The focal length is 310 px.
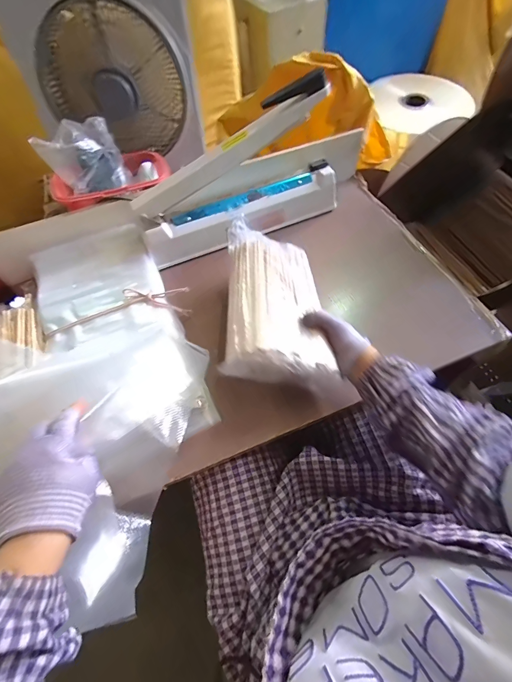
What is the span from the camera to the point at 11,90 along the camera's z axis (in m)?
0.714

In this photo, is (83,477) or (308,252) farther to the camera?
(308,252)

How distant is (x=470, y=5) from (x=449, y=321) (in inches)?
51.90

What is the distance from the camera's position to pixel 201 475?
485 millimetres

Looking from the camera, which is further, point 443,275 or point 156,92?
point 156,92

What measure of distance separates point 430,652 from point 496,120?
2.950 feet

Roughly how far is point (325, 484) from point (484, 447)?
0.748 feet

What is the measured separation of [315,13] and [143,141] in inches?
25.60

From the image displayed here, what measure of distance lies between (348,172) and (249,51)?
754 mm

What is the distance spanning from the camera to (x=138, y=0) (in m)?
0.542

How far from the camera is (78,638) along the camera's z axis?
0.254 meters

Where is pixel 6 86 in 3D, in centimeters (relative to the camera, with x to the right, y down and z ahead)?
(-55.5, -56.7, 70.0)

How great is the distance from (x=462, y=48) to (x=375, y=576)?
171.9 cm

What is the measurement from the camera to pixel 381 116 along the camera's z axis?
3.680 feet

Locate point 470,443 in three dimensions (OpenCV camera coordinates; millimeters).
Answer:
(222, 106, 325)

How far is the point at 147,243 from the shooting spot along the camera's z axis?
602 mm

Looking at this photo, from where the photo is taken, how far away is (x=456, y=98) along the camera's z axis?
1014 mm

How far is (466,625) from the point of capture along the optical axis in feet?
0.567

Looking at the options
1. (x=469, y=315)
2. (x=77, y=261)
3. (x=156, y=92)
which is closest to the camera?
(x=469, y=315)

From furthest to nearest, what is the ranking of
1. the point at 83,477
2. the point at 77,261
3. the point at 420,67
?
the point at 420,67 > the point at 77,261 > the point at 83,477

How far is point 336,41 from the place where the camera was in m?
1.244

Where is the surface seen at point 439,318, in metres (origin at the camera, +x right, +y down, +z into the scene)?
(0.318, -0.039, 0.546)
